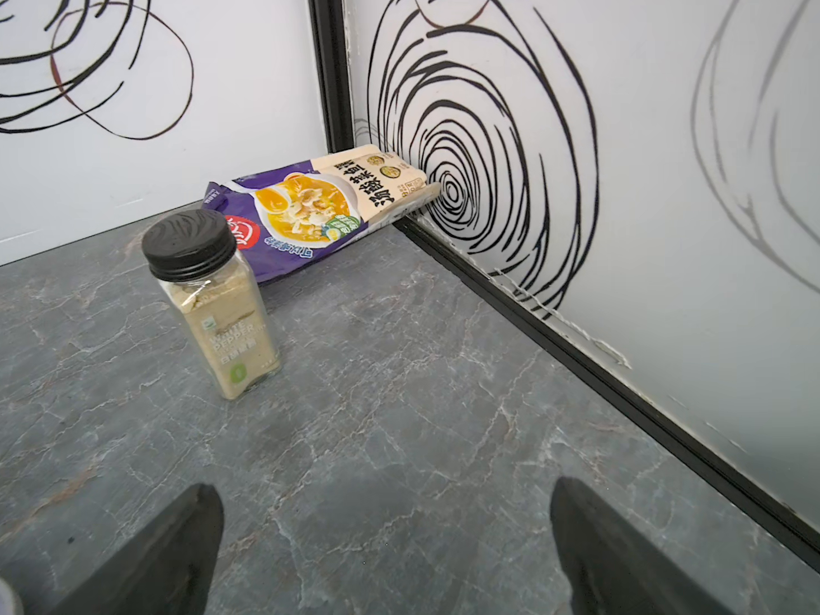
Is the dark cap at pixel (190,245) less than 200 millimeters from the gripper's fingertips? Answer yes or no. Yes.
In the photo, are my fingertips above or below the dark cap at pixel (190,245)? Below.
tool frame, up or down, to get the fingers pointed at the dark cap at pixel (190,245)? Up.
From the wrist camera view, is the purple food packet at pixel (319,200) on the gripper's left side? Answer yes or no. Yes.
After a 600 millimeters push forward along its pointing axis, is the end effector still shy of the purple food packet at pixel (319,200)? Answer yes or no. No.
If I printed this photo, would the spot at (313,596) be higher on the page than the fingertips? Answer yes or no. No.
